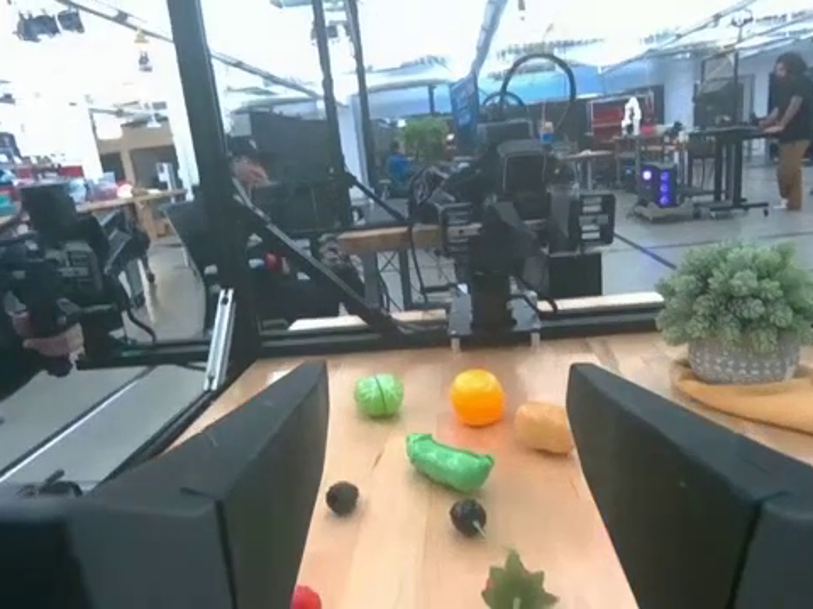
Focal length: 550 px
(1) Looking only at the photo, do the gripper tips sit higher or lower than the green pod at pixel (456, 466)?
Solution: higher
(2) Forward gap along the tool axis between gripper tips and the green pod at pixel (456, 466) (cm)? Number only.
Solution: 26
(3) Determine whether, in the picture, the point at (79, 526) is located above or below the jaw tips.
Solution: below
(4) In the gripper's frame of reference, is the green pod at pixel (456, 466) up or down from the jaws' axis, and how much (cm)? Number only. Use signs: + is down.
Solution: +22
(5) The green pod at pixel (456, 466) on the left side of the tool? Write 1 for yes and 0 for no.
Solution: 0
